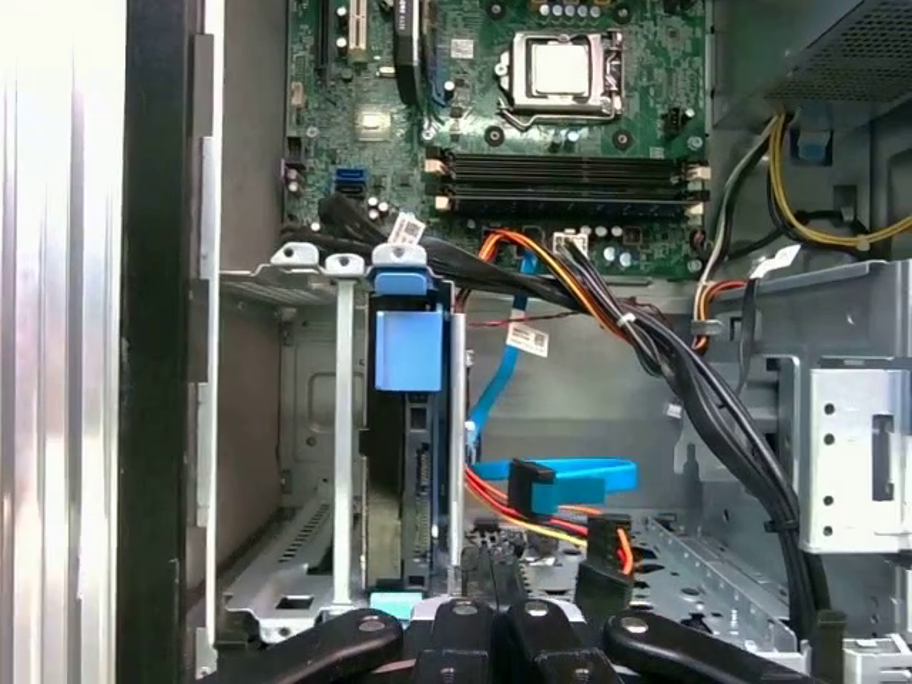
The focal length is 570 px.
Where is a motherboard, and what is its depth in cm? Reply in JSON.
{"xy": [546, 120], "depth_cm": 32.6}
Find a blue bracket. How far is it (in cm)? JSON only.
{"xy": [584, 480], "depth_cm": 15.7}
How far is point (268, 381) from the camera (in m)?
0.307
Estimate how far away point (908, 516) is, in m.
0.184
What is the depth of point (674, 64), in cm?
33.0
